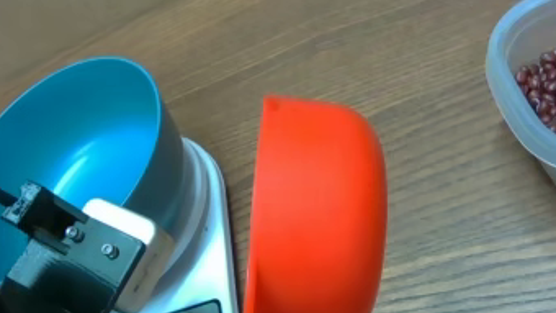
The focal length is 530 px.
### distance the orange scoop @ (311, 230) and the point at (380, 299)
About 23cm

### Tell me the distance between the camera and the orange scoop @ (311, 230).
About 9cm

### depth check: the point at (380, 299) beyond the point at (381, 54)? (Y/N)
N

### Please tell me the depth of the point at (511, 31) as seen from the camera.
About 29cm

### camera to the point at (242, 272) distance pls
About 35cm

